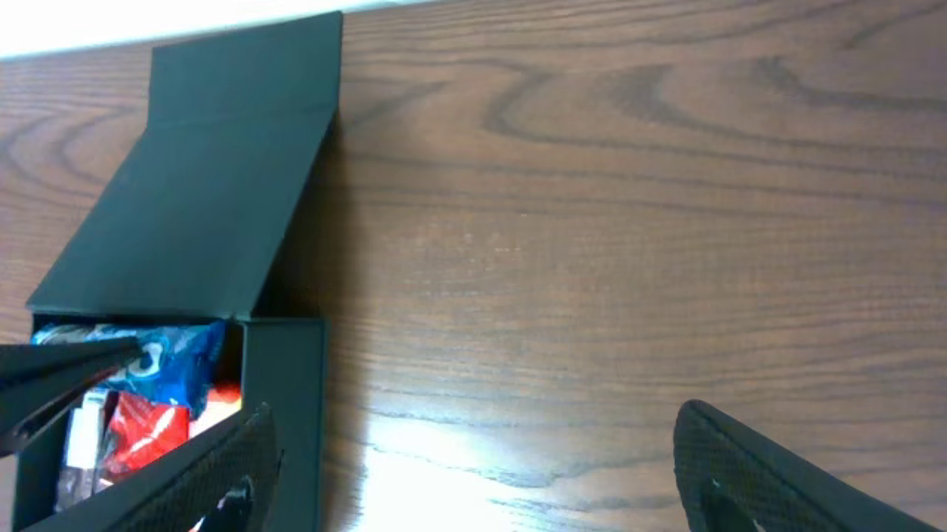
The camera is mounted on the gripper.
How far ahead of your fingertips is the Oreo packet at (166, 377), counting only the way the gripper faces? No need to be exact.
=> 15 cm.
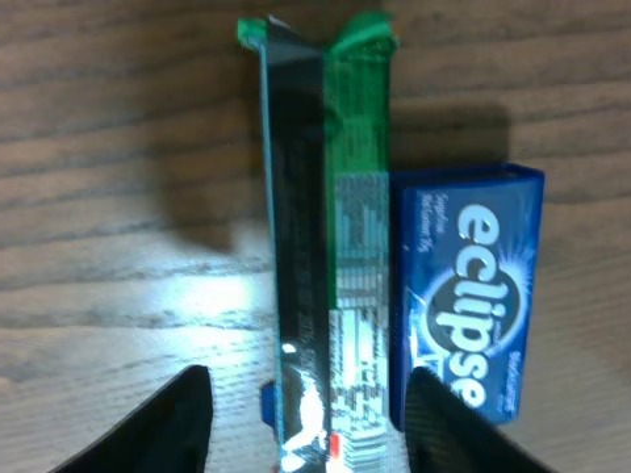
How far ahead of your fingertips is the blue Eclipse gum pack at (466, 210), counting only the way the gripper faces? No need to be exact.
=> 3 cm.
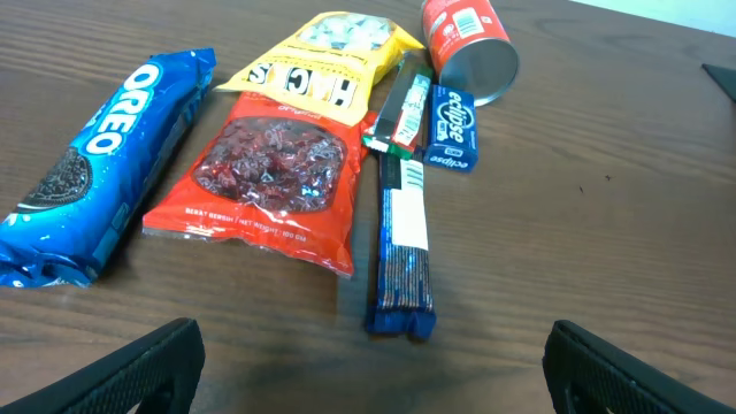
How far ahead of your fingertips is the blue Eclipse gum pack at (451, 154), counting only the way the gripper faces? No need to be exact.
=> 20 cm.
